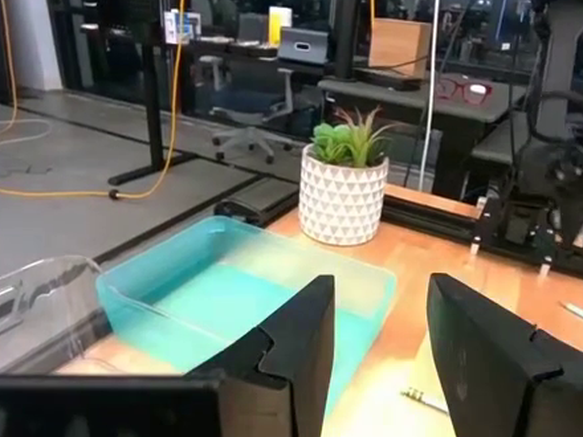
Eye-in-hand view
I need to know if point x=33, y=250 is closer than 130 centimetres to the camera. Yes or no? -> no
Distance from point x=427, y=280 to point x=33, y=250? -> The 3D distance between point x=33, y=250 and point x=427, y=280 comes to 2349 millimetres.
